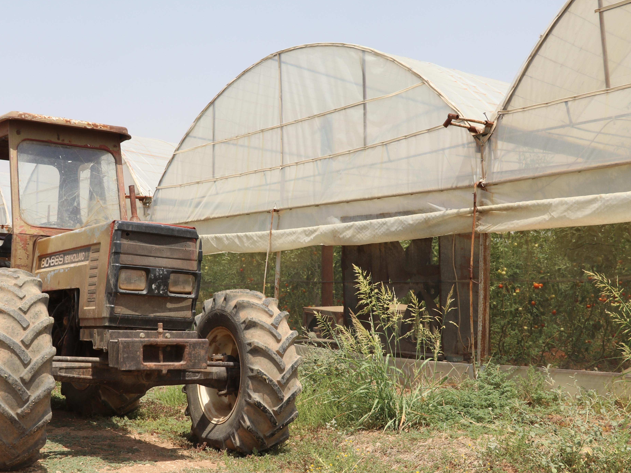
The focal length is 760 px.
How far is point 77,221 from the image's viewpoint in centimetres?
714

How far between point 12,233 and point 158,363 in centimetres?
218

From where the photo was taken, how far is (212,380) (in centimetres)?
605

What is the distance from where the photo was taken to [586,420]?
6352mm

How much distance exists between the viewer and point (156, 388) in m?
9.22

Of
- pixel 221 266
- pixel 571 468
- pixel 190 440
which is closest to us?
pixel 571 468

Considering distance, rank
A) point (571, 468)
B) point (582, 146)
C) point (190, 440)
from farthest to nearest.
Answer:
point (582, 146) > point (190, 440) > point (571, 468)

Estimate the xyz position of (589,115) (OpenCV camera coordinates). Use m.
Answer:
(3.16, -1.40, 8.94)

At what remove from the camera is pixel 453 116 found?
957 cm

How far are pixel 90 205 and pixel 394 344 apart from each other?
5.74 m

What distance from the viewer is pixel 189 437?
6803mm

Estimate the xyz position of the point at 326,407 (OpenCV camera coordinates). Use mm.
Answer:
(105, 1670, 7439)

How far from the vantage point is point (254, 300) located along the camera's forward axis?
644 centimetres

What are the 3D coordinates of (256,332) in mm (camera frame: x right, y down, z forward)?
(-479, 779, 6121)

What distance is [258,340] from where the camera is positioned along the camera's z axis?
19.8 feet

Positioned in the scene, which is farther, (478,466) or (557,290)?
(557,290)

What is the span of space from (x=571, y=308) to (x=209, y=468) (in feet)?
18.3

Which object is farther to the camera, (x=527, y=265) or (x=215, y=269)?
(x=215, y=269)

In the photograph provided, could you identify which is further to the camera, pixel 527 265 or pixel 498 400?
pixel 527 265

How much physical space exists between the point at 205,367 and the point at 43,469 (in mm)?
1358

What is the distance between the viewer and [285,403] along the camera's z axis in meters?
5.96

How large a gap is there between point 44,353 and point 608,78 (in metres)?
6.94

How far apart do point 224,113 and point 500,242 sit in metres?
5.93
